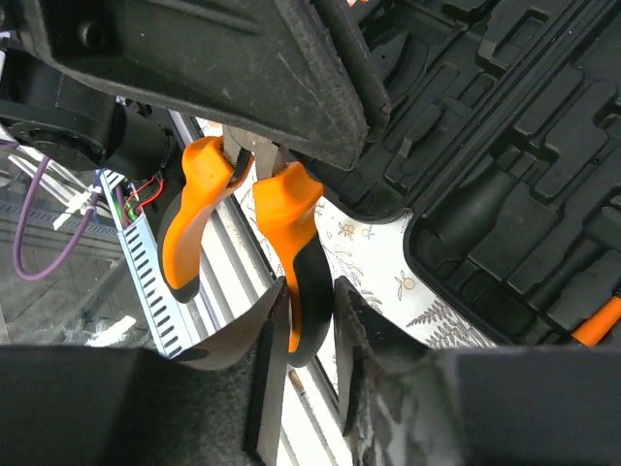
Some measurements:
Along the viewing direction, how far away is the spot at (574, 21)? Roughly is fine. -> I'd say 0.24m.
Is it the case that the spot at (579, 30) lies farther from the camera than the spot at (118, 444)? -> Yep.
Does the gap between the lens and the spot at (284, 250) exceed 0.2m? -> Nope.
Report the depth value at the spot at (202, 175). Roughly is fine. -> Depth: 0.12m.
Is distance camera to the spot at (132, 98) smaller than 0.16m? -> Yep.
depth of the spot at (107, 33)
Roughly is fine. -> I'd say 0.10m.
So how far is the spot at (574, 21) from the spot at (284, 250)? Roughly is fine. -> About 0.25m apart.
